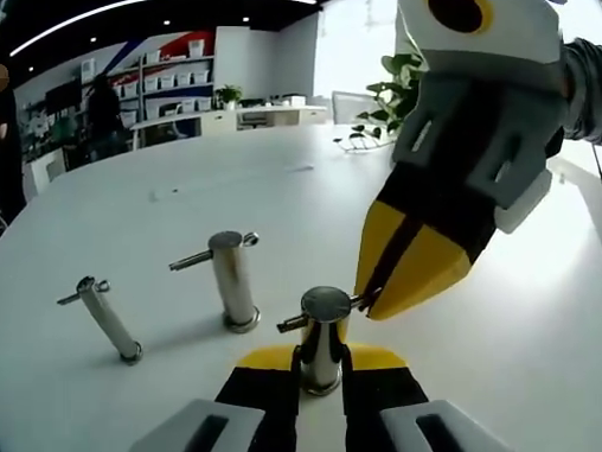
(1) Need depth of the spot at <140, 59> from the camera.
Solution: 341.0 centimetres.
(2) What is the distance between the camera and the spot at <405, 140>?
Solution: 11.4 centimetres.
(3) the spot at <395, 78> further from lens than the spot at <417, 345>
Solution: Yes.
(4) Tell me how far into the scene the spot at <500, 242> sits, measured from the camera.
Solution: 25.5 centimetres.
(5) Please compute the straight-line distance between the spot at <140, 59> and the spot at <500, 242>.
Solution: 577.9 centimetres.
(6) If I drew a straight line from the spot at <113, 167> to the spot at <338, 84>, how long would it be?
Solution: 382.2 centimetres.
